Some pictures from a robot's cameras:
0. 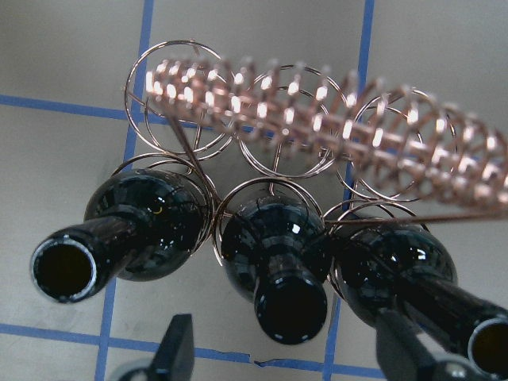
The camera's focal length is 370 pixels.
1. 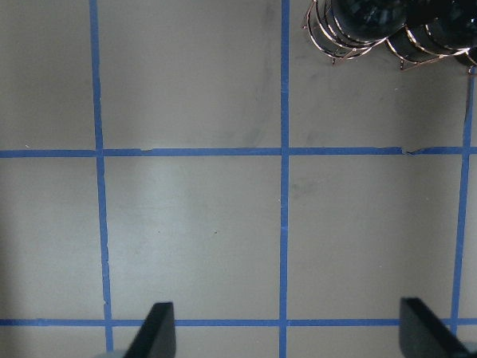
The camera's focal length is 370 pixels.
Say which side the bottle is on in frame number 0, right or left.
left

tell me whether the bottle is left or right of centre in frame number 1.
right

